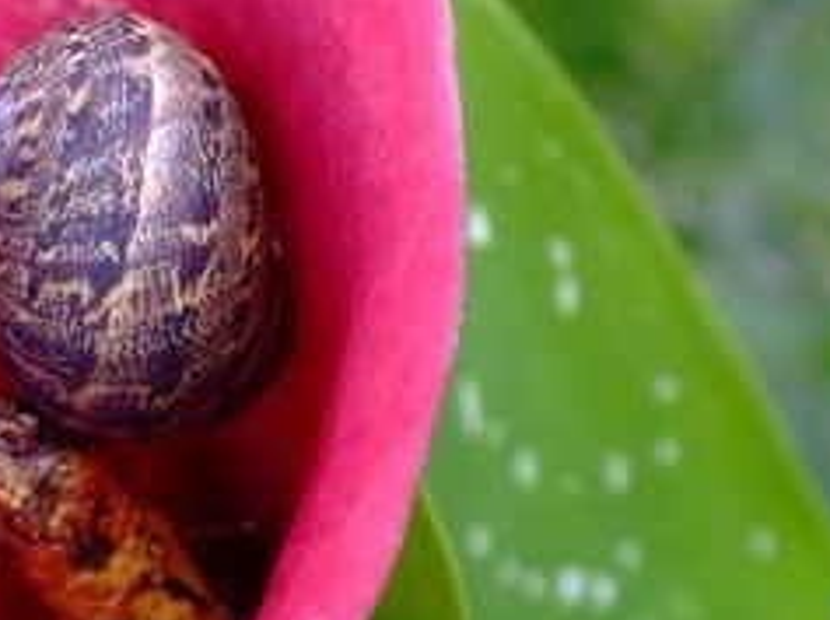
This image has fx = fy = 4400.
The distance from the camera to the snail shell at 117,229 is 27.4 cm.
